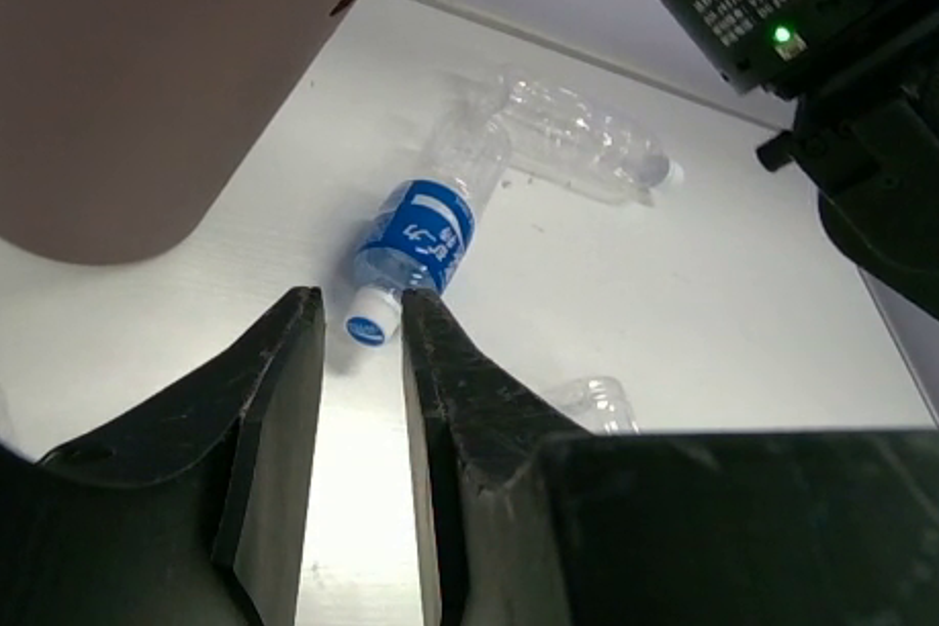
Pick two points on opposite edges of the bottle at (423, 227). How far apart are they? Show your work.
True size ≈ 6.1 cm
Edges: (384, 206), (466, 252)
Size in the image = √((466 − 384)² + (252 − 206)²) = 94 px
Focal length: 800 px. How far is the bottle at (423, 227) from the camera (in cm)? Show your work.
Distance from the camera = focal length × true size ÷ size in the image = 800 × 6.1 ÷ 94 = 51.9 cm
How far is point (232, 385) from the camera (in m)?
0.095
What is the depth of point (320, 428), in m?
0.456
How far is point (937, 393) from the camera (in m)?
0.838
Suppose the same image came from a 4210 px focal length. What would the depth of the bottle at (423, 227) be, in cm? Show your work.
Distance from the camera = focal length × true size ÷ size in the image = 4210 × 6.1 ÷ 94 = 273.2 cm
